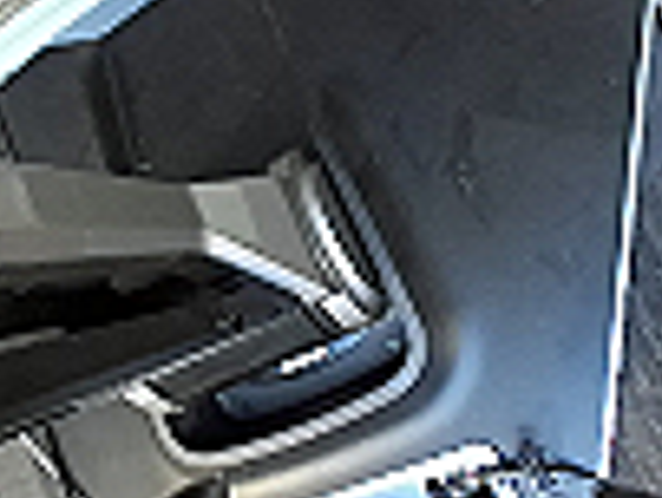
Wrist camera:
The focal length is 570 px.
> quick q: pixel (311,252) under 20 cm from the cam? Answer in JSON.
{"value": false}
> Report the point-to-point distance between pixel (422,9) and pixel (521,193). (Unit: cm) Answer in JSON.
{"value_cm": 15.5}
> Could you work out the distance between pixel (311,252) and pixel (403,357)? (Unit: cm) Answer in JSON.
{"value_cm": 14.7}
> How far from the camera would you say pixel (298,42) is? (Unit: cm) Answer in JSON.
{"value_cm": 45.3}
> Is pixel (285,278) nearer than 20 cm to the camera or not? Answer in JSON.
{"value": false}
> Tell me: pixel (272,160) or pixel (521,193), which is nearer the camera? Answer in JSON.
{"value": "pixel (521,193)"}
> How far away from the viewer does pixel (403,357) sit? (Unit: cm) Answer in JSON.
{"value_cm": 43.5}
